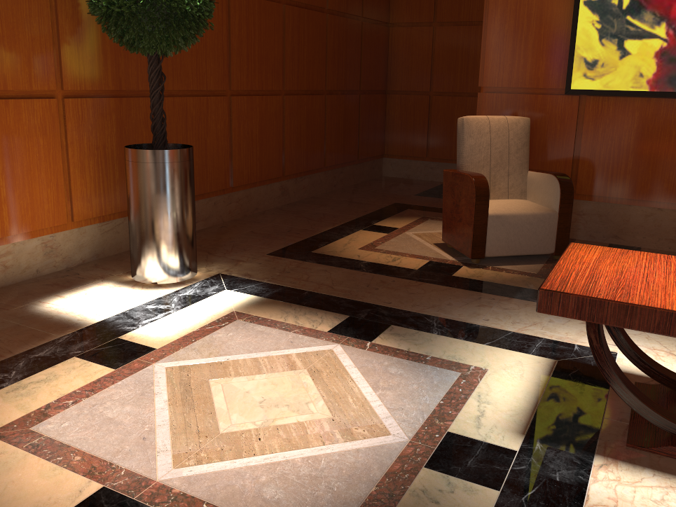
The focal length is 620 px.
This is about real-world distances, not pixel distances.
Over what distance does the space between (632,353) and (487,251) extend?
1.79 metres

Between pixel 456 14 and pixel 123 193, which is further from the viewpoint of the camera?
pixel 456 14

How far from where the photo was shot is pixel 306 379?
2.55 m

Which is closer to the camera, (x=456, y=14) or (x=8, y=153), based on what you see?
(x=8, y=153)

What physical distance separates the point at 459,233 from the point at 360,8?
3.59m

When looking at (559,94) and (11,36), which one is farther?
(559,94)

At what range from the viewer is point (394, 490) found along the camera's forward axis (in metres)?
1.88

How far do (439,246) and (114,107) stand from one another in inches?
97.0

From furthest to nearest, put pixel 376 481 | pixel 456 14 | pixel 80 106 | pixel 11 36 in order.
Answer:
pixel 456 14 > pixel 80 106 > pixel 11 36 > pixel 376 481

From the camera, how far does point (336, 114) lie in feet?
21.8

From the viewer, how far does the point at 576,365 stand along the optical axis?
2.72 metres

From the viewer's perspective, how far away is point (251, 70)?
205 inches

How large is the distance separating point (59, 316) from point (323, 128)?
3.87 metres

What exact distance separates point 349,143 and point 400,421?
16.7 ft

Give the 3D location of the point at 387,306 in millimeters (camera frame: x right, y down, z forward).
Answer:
(271, 286, 3383)

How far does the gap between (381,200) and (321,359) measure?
381cm

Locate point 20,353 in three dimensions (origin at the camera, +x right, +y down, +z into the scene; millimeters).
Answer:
(-1377, 432, 2733)

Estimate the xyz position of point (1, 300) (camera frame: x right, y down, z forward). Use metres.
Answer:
(-1.79, 0.25, 3.35)

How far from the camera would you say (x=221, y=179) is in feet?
16.7

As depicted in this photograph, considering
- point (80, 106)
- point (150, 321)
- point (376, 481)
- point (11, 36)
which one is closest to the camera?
point (376, 481)

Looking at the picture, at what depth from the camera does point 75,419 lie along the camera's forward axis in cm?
223

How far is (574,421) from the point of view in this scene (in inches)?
89.4

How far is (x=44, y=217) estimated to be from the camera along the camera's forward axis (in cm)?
368
